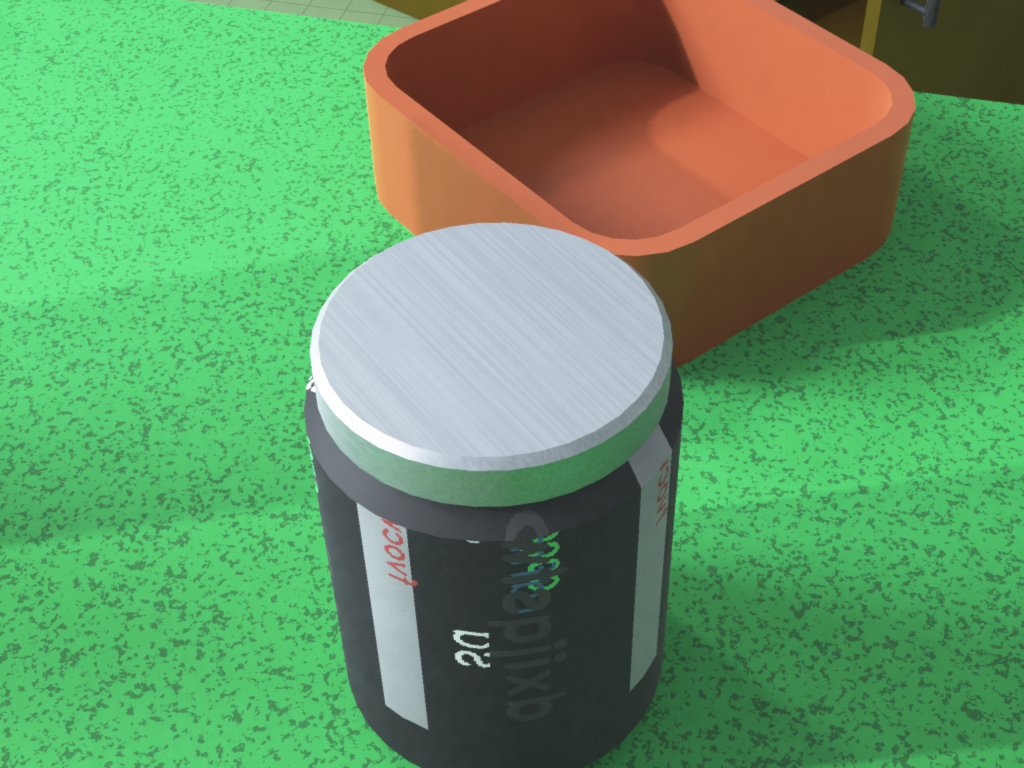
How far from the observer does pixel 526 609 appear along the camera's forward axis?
1.089 feet

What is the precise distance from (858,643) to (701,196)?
0.201 meters

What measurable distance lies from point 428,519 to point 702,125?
31.7 cm

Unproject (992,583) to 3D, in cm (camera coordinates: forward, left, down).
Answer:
(43.2, -13.8, 5.7)

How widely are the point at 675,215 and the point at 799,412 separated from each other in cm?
10.4

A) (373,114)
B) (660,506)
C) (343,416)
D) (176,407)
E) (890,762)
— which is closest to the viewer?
(343,416)

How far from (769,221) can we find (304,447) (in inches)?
6.48

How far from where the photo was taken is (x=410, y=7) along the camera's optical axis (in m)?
1.796

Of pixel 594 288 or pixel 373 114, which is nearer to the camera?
pixel 594 288

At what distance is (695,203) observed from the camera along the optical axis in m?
0.556

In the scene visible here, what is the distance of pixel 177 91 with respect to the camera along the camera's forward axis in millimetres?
622

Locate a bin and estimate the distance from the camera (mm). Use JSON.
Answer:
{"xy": [648, 142], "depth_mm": 584}

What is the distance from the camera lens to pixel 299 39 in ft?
2.126

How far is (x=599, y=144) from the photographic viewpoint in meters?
0.584

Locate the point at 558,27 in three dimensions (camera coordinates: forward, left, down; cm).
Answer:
(59.4, -1.8, -14.0)

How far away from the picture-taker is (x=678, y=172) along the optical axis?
1.869 ft

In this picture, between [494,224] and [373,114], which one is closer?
[494,224]

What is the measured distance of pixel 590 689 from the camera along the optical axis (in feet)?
1.190
